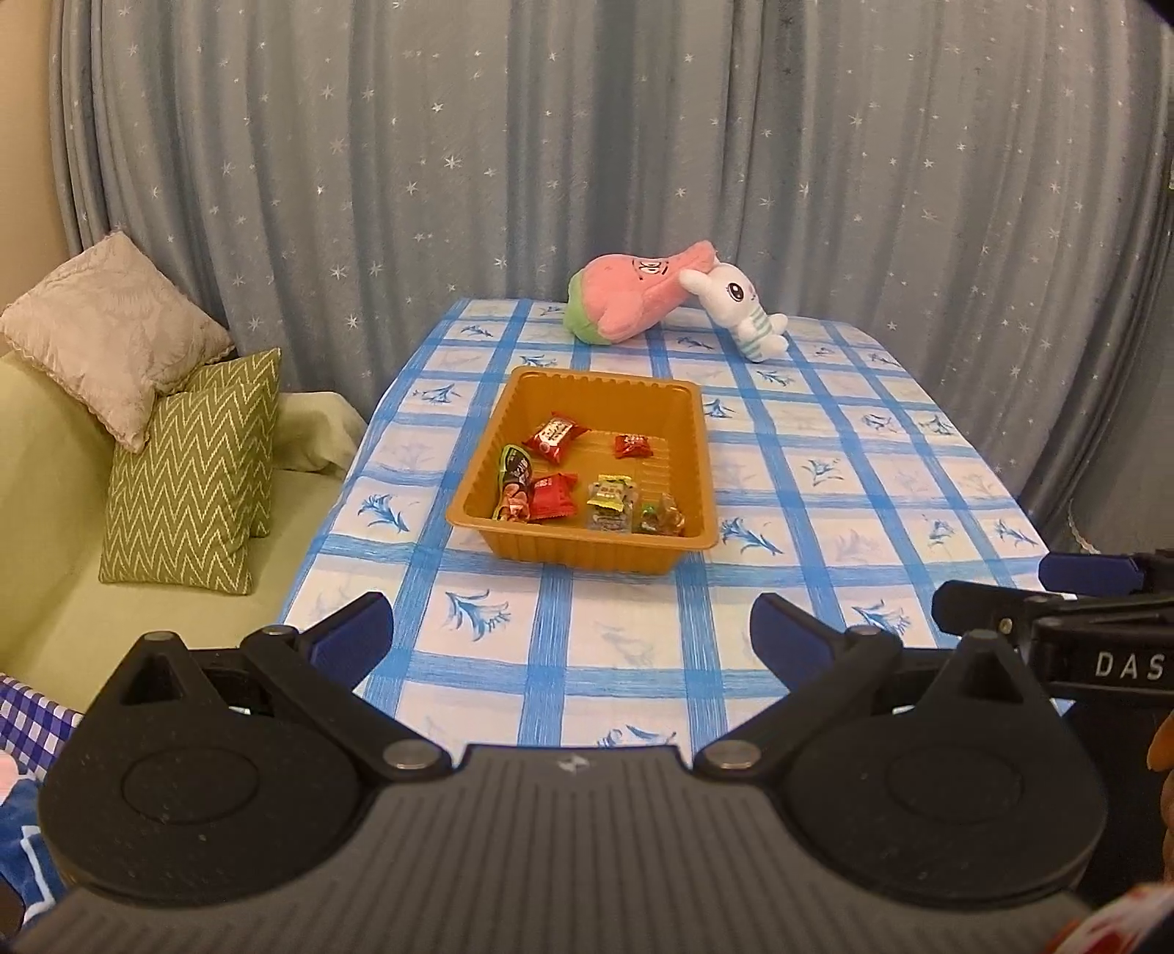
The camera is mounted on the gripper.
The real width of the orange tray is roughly 0.22 metres.
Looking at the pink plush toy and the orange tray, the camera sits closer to the orange tray.
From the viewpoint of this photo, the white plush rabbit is 0.74 metres away.
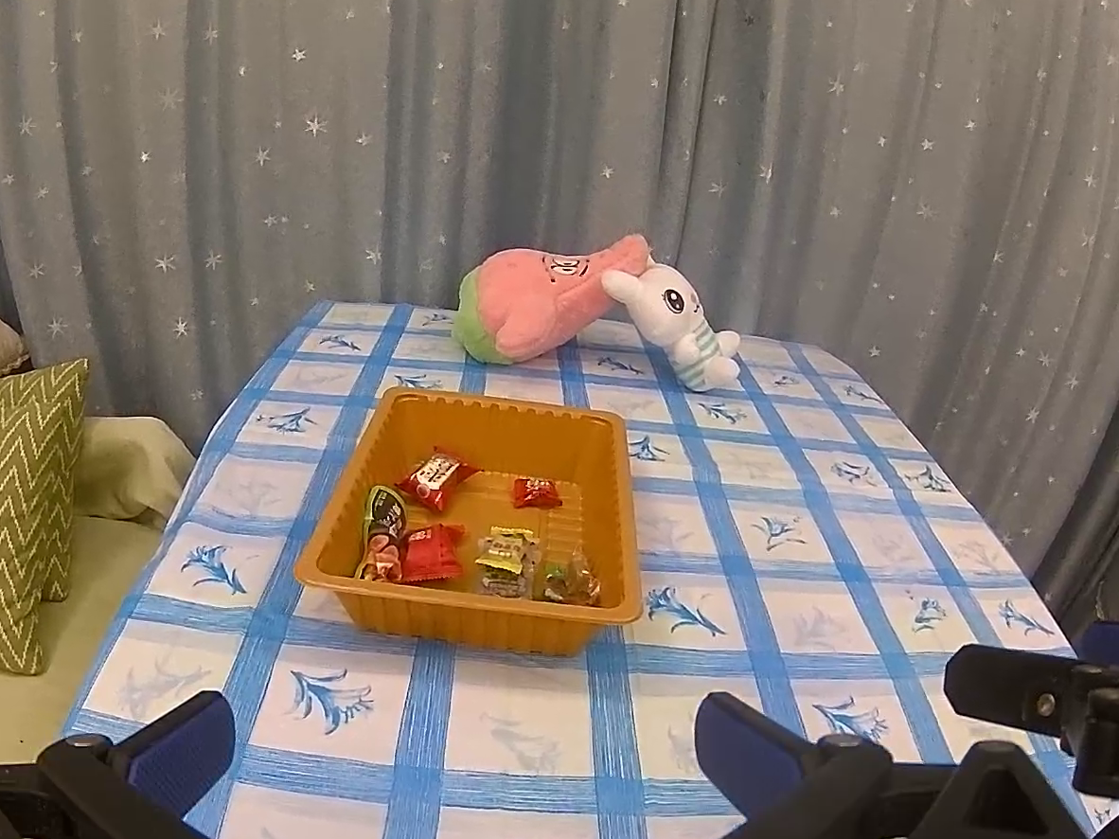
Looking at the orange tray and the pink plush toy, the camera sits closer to the orange tray.
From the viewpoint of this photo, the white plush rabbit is 0.75 metres away.
